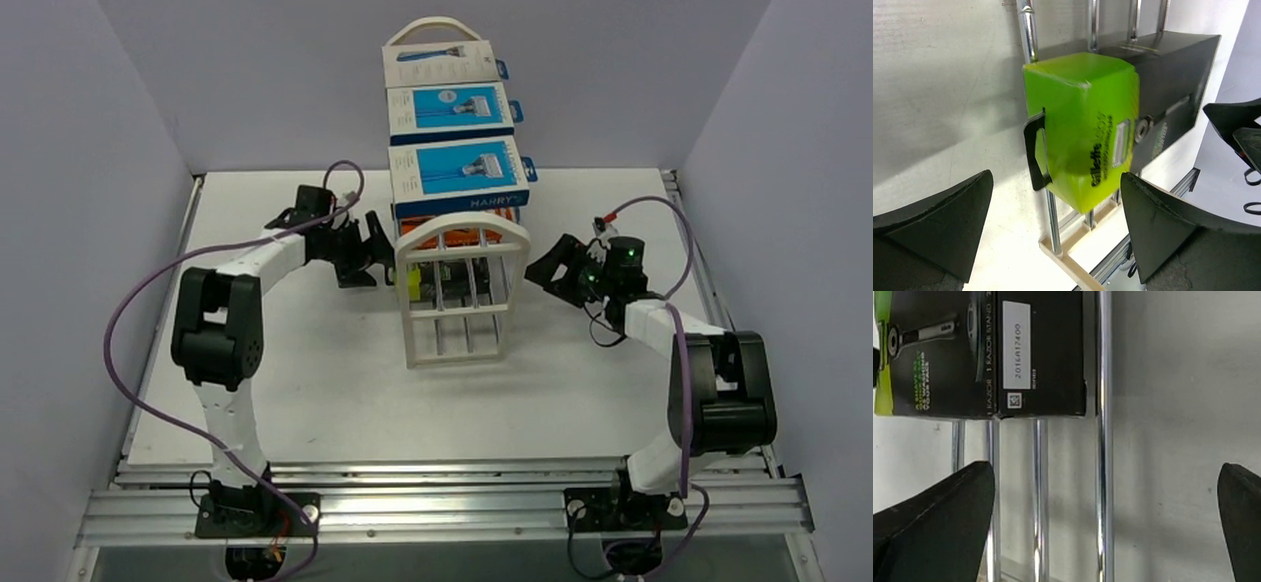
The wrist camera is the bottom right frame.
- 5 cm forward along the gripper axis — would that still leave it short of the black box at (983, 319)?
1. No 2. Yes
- 2
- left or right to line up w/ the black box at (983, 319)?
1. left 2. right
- 1
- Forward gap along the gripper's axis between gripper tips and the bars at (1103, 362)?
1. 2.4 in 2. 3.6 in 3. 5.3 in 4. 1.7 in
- 2
